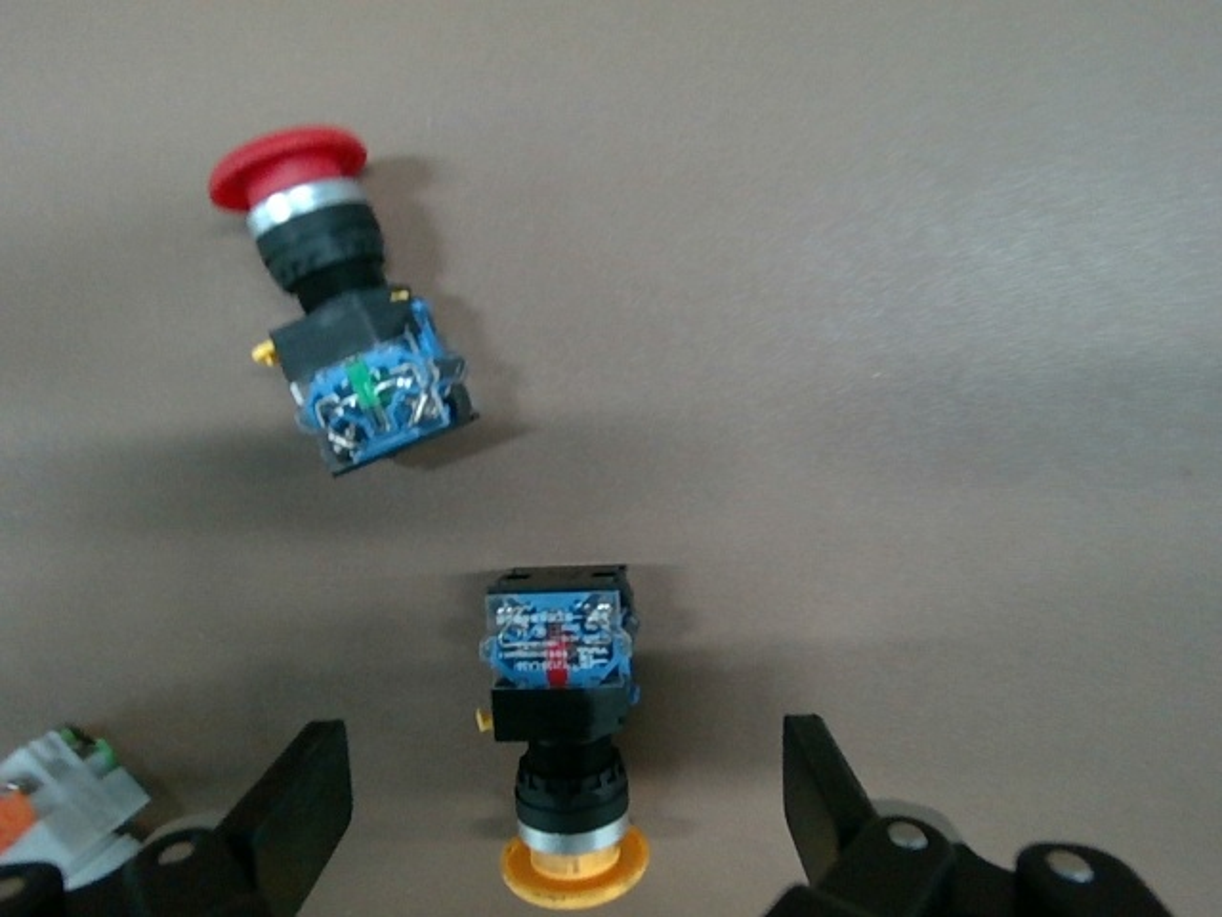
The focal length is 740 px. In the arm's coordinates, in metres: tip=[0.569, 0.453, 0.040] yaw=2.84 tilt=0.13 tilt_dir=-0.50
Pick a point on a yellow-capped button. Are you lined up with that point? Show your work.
Yellow-capped button: at (560, 736)
Where the gripper would land: (578, 702)
Gap right in the picture ≈ -0.005 m
Gap up in the picture ≈ -0.009 m
Picture right, in the arm's axes = (cos(yaw), sin(yaw)) = (cos(2.84), sin(2.84)) = (-0.955, 0.297)
Picture up, in the arm's axes = (-sin(yaw), cos(yaw)) = (-0.297, -0.955)
Move = gap right × picture right + gap up × picture up = -0.005 × (-0.955, 0.297) + (-0.009) × (-0.297, -0.955) = (0.007, 0.007) m
New position = tip + move = (0.569, 0.453) + (0.007, 0.007) = (0.576, 0.460) m
Length of the move = √(0.007² + 0.007²) = 0.010 m
Lined up (within 0.02 m)? 0.010 < 0.02, so yes
